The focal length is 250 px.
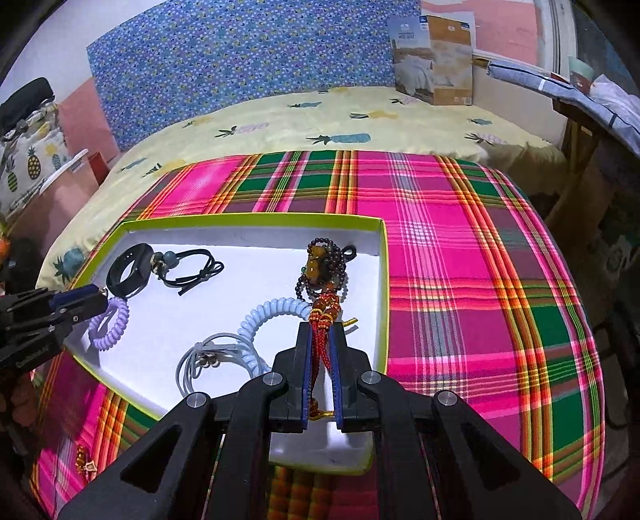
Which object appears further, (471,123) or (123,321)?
(471,123)

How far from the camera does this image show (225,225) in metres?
0.19

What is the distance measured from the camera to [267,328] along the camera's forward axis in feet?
0.49

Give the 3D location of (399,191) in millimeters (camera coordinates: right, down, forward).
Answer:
(86, -83, 243)

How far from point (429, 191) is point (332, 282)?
0.17 meters

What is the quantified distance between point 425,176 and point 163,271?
0.974 feet

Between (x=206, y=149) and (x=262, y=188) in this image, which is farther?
(x=206, y=149)

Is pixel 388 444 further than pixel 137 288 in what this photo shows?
No

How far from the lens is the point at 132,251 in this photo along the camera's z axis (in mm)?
203

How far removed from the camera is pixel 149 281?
0.19 metres

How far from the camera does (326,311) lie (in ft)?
0.46

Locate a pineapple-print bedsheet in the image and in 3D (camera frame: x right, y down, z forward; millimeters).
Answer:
(360, 116), at (146, -527, 729)

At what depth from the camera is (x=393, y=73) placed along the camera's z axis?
3.595 ft

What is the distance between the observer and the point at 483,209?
0.21 m

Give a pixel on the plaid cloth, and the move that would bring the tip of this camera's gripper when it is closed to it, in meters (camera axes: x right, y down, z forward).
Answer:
[460, 248], offset (0.117, -0.053, 0.051)

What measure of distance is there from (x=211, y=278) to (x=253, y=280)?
0.04 m

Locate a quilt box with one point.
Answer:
[434, 60]

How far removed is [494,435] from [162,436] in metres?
0.10

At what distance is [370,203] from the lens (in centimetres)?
23.1

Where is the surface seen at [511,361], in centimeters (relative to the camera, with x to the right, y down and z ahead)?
(12.3, 5.9, 11.3)
